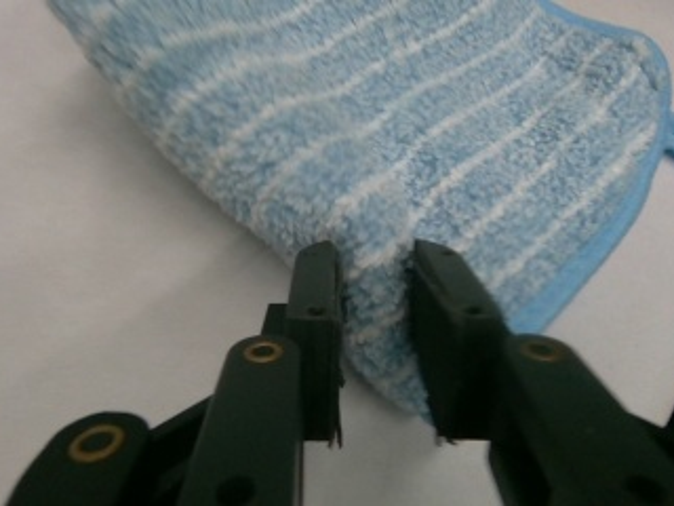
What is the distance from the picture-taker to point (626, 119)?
0.563 feet

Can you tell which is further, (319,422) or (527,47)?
(527,47)

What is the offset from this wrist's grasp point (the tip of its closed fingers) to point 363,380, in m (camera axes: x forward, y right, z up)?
(0.004, 0.000, -0.025)

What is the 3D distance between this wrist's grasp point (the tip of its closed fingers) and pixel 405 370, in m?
0.026

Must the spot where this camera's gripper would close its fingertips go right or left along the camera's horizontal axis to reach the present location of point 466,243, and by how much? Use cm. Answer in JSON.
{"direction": "right", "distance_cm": 2.9}

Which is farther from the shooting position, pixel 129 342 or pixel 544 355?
pixel 129 342

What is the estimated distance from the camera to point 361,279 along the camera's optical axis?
0.093m

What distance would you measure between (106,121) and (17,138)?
0.076ft

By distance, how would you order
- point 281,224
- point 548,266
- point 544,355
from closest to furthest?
1. point 544,355
2. point 281,224
3. point 548,266

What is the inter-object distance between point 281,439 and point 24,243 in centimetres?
9.8

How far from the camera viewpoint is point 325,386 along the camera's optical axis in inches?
2.82

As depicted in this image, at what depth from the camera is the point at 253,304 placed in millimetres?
120

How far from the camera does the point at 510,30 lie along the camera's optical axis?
0.181 metres

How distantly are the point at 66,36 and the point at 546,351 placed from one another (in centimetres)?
15.7

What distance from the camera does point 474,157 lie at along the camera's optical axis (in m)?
0.143

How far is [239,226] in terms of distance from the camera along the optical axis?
12.7cm

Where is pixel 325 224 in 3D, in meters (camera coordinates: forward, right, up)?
(0.096, -0.003, 0.006)

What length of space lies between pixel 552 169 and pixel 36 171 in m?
0.157

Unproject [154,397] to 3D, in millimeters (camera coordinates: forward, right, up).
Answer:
(106, -43, -34)

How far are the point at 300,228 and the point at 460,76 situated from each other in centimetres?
10.0

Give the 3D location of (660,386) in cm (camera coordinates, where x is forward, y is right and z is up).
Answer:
(13.7, 9.6, -4.0)

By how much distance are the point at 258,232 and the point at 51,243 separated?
5.4 cm

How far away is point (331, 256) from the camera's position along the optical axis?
0.089 meters

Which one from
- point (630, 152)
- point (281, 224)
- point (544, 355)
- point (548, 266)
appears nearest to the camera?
point (544, 355)

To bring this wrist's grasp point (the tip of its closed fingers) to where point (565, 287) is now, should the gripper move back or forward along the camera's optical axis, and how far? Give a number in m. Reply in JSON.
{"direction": "forward", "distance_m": 0.027}

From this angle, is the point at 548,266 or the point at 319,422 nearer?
the point at 319,422

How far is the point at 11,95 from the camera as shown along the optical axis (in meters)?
0.127
